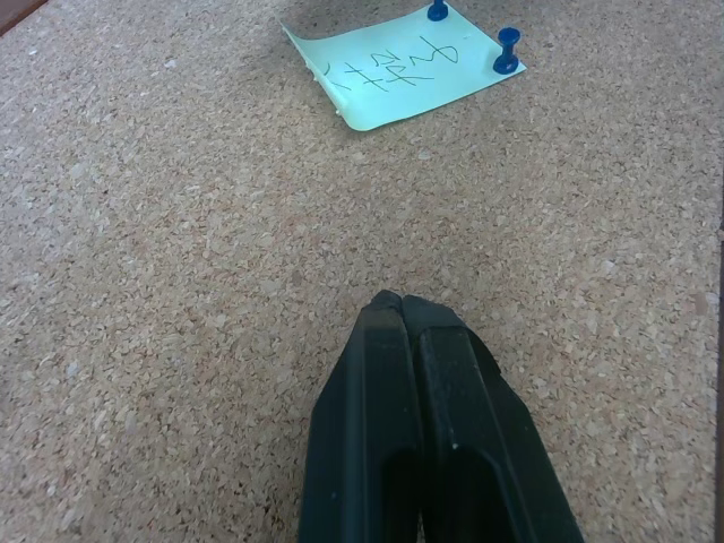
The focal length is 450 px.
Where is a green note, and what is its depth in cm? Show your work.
Location: (396, 68)
Opposite edges: (315, 79), (512, 48)
Size in pixels = sqrt((512 - 315)^2 + (79 - 48)^2) = 199 px
Actual size ≈ 6.3 cm
Distance = focal length * actual size / size in pixels = 450 * 6.3 / 199 = 14.2 cm
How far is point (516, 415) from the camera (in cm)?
6.3
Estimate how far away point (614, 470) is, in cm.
8.6
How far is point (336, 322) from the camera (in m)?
0.105
